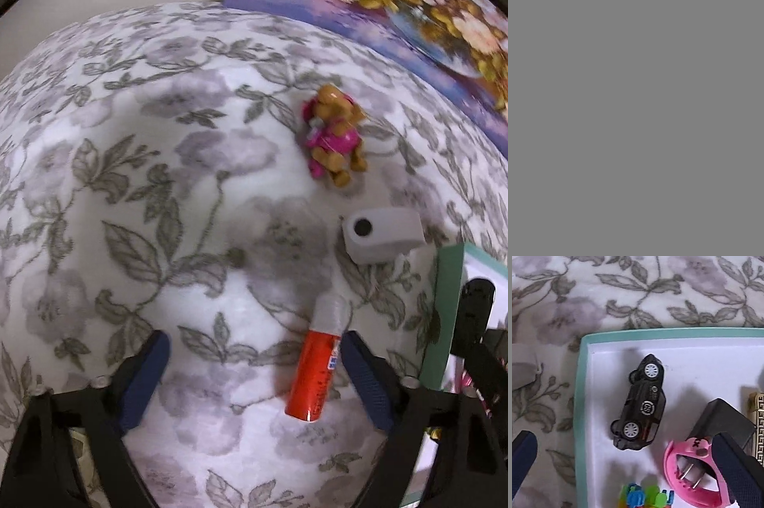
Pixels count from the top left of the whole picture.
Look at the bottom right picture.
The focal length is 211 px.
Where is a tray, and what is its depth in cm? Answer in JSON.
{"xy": [581, 403], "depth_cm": 15.4}
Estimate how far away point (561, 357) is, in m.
0.19
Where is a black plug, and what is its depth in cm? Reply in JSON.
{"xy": [717, 427], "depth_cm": 13.6}
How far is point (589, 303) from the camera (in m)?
0.21
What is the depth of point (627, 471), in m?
0.16
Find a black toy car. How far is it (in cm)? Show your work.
Position in the image: (640, 403)
Endpoints: (625, 449), (659, 360)
Span in pixels = √((659 - 625)² + (449 - 360)²) = 95 px
Physical span ≈ 6.8 cm
Depth = focal length · physical span / span in pixels = 211 · 6.8 / 95 = 15.1 cm
